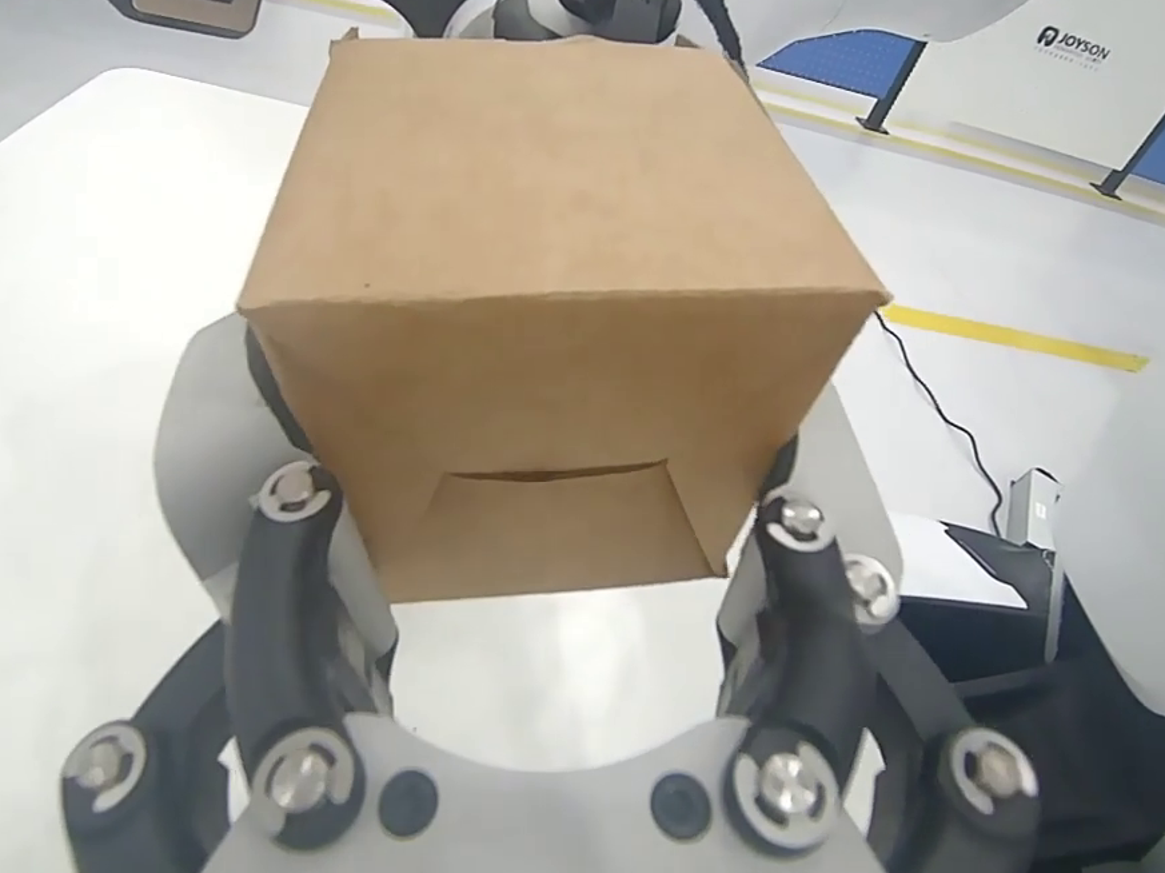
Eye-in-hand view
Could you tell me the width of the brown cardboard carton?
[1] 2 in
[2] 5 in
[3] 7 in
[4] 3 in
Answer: 4
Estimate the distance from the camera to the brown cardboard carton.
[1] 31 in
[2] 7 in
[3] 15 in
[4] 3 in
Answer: 4
